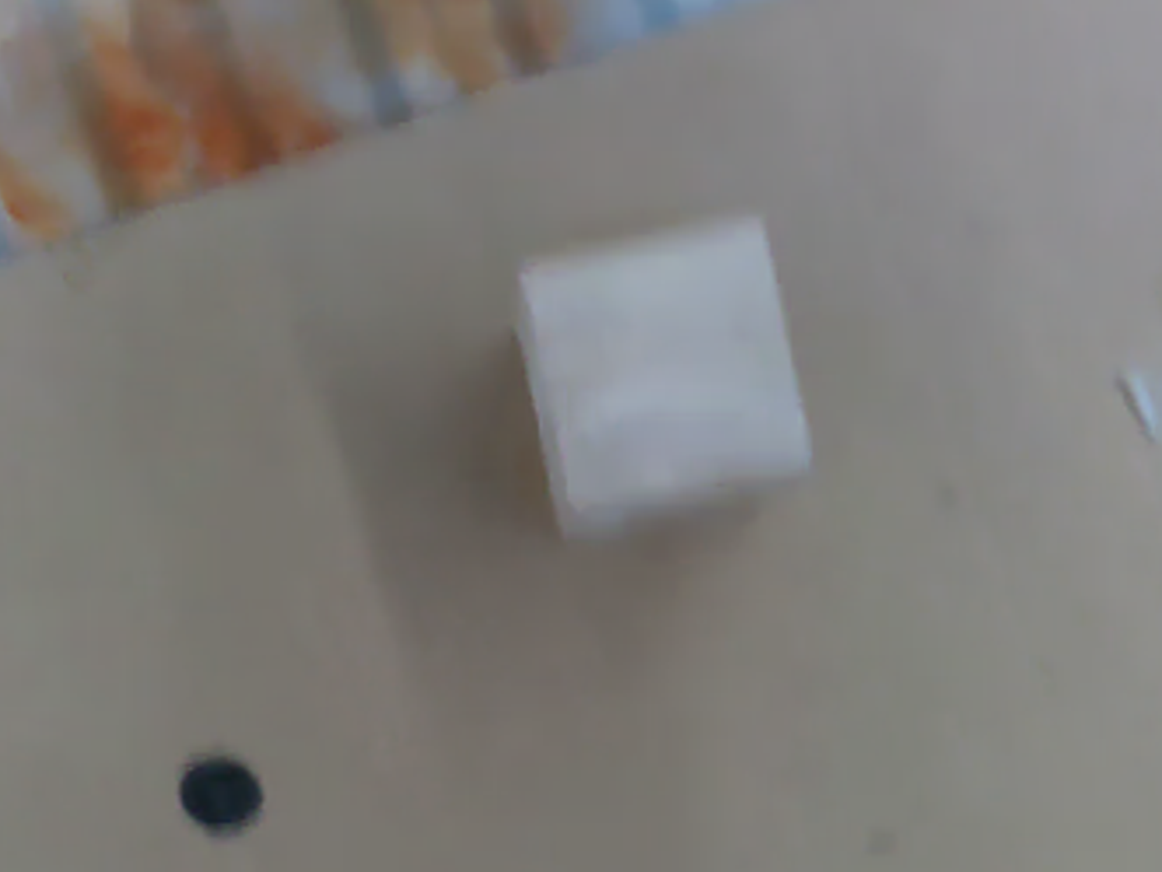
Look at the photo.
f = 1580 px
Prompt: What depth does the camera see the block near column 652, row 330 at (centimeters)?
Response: 37.5 cm.

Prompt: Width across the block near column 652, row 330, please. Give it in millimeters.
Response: 61 mm.

